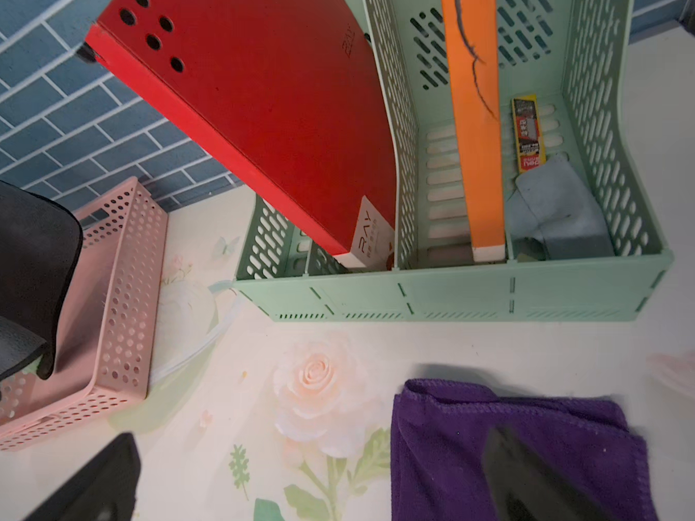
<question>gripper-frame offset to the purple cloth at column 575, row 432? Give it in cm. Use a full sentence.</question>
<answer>The TCP reaches the purple cloth at column 575, row 432 after a tool-frame translation of 19.3 cm right, 13.4 cm down and 10.3 cm forward.</answer>
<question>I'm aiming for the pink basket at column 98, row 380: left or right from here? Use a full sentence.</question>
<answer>Relative to the end effector, the pink basket at column 98, row 380 falls on the left.</answer>
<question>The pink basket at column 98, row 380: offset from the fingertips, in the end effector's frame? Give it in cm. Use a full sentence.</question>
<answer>In the gripper frame, the offset from the fingertips to the pink basket at column 98, row 380 is 22.1 cm left, 20.6 cm down and 21.1 cm forward.</answer>
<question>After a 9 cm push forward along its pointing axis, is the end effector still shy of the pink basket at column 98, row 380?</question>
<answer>Yep</answer>
